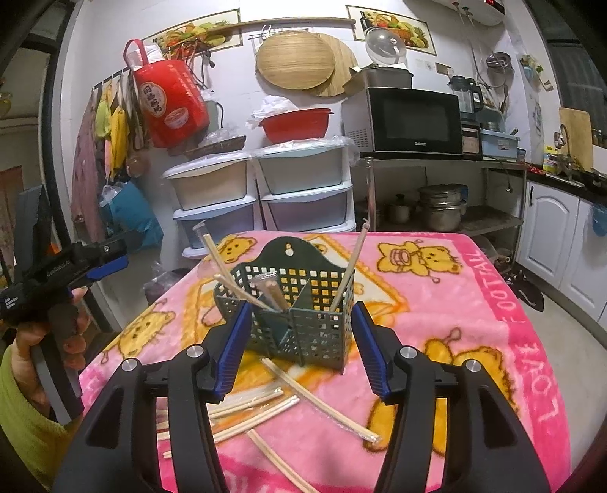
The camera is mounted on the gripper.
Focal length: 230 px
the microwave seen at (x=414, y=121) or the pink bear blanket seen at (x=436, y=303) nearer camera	The pink bear blanket.
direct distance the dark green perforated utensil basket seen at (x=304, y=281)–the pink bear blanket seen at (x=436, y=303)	0.249 meters.
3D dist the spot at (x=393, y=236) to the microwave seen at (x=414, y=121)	0.468 meters.
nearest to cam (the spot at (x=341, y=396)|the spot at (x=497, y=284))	The spot at (x=341, y=396).
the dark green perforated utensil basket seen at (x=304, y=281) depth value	0.325 meters.
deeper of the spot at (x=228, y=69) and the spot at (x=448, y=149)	The spot at (x=228, y=69).
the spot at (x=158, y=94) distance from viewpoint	0.636 meters.
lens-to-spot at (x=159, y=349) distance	0.340 meters.
